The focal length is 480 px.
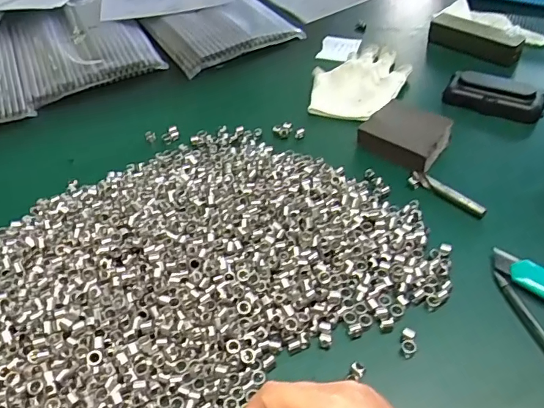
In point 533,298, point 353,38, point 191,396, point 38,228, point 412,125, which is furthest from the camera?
point 353,38

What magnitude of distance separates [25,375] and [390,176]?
0.36 m

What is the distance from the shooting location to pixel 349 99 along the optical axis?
58.6cm

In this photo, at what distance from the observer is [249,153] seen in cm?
51.1

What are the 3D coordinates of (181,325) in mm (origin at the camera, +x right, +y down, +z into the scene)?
(-71, 95, 373)

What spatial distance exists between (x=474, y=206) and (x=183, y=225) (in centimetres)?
26.9

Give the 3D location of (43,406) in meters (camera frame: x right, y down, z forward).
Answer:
(-0.157, 0.139, 0.326)

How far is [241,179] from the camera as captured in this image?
1.559 feet

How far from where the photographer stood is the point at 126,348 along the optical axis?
0.36m

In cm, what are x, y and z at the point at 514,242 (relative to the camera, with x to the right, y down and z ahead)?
(26.7, 4.3, 52.6)

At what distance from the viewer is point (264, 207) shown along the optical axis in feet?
1.44

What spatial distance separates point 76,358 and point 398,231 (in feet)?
0.92

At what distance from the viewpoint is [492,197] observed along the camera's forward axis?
0.54 m

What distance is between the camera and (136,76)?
26.29 inches

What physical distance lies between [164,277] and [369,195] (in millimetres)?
208

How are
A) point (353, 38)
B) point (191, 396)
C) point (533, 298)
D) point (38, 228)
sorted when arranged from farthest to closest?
point (353, 38) > point (38, 228) > point (533, 298) > point (191, 396)

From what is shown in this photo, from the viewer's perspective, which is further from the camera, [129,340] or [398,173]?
[398,173]

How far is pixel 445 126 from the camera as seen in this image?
0.51 m

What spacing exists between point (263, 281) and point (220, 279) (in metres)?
0.04

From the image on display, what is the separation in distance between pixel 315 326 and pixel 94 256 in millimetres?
194

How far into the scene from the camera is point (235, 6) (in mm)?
761

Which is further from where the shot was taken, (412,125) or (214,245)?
(412,125)

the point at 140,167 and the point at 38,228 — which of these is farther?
the point at 140,167
